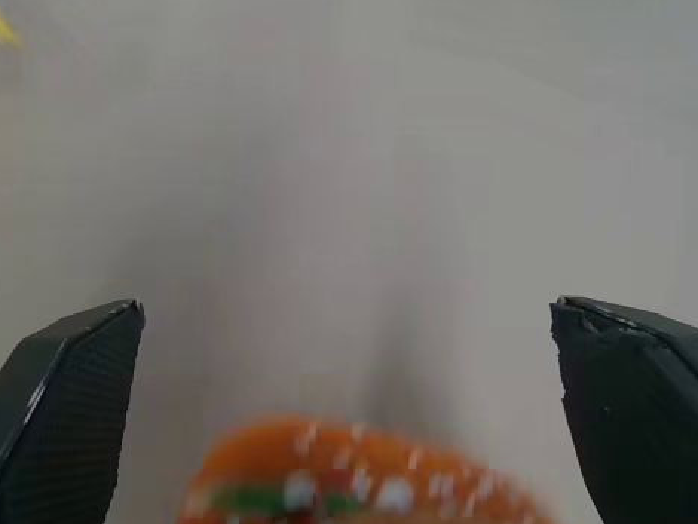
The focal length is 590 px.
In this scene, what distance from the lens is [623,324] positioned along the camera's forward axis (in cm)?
8.5

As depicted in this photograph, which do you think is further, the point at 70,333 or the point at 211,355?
the point at 211,355

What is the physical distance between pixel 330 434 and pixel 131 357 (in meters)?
0.05

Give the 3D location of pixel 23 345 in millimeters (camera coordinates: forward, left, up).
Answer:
(71, 42, -11)

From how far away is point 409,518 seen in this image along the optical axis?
11.3 cm

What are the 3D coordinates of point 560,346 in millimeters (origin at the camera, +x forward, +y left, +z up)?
(99, -35, -14)

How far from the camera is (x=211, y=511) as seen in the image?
0.11 metres

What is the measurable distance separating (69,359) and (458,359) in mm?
113

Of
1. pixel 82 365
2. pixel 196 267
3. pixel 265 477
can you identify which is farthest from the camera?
pixel 196 267

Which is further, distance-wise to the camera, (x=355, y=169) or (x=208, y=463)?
(x=355, y=169)

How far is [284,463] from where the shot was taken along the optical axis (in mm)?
112

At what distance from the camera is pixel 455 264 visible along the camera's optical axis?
0.18m

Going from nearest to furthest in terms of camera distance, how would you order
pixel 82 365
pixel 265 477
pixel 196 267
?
pixel 82 365 → pixel 265 477 → pixel 196 267

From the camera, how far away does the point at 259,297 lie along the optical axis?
154mm

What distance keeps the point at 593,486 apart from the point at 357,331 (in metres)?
0.08

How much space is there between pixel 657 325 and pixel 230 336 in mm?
95

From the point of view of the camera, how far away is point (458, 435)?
147 mm

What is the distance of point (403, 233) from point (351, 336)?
0.04m

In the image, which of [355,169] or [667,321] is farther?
[355,169]

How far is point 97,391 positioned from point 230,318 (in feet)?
0.23

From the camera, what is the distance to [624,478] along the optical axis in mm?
80

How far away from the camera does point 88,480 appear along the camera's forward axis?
72mm

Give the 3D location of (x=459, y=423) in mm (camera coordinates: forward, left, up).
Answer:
(149, -27, -41)
